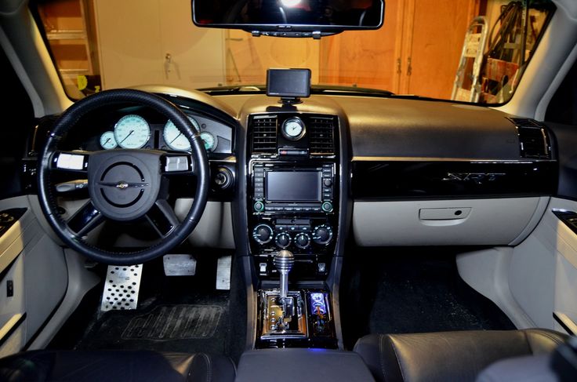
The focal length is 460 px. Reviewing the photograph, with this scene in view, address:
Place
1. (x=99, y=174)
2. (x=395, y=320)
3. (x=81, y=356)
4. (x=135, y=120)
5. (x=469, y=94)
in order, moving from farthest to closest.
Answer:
(x=469, y=94)
(x=395, y=320)
(x=135, y=120)
(x=99, y=174)
(x=81, y=356)

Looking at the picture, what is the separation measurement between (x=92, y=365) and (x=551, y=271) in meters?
1.86

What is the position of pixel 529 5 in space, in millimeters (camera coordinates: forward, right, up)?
(2506, 1313, 1007)

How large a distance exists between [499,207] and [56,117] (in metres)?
2.05

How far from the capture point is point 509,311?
236cm

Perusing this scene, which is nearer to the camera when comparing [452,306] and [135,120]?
[135,120]

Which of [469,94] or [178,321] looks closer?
[178,321]

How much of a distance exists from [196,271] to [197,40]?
3.18m

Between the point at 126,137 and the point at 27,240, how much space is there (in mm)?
608

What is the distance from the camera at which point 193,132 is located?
148 centimetres

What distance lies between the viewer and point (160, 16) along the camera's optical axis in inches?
198

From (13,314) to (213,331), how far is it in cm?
95

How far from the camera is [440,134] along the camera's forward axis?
2.00 meters

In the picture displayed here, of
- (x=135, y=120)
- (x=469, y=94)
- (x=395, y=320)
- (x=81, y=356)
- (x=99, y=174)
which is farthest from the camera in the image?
(x=469, y=94)

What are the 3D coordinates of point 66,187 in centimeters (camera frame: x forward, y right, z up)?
(174, -84, 1)

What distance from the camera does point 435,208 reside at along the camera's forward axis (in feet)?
6.89

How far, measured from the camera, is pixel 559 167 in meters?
2.03

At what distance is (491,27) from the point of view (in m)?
4.25

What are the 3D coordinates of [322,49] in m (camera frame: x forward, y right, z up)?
(4.60, 0.34, 1.42)

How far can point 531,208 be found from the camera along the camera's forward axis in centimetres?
212

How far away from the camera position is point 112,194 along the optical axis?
4.92ft

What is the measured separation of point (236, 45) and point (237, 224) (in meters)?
3.65

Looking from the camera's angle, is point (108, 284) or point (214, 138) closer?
point (214, 138)
